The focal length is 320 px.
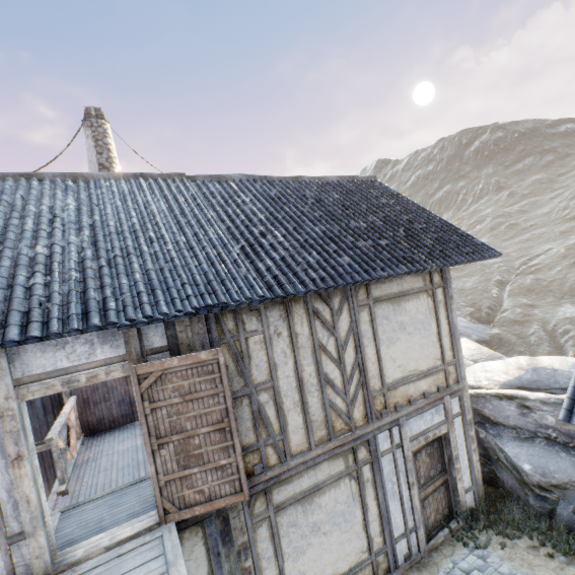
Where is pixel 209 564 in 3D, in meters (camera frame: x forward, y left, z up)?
(4.59, 1.14, -4.04)

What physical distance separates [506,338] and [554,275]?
548 inches

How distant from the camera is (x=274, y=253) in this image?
577 cm

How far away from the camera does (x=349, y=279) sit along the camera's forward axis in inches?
211

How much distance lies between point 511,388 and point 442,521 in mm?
4030

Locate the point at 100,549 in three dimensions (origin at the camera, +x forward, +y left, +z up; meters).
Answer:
(4.02, 2.36, -3.32)

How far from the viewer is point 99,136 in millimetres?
9932

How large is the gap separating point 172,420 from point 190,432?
0.95 feet

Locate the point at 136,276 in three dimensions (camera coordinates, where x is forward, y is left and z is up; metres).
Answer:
(4.48, 2.06, 0.14)

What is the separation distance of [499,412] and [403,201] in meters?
6.02

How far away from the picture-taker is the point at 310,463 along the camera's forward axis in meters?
5.42

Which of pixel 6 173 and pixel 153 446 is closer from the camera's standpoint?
pixel 153 446

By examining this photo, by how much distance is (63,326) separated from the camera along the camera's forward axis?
144 inches

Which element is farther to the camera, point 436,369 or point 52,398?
point 52,398

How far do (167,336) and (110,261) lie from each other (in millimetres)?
1375

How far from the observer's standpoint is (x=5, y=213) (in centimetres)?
532

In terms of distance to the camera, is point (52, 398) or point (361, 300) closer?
point (361, 300)

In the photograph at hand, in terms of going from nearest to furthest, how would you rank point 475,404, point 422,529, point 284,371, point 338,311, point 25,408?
1. point 25,408
2. point 284,371
3. point 338,311
4. point 422,529
5. point 475,404

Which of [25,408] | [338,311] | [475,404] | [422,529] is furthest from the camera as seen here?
[475,404]

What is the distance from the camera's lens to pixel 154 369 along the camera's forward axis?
433 centimetres

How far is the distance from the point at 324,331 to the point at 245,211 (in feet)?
9.84

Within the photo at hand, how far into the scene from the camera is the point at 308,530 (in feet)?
17.6

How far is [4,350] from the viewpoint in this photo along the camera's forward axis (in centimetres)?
378
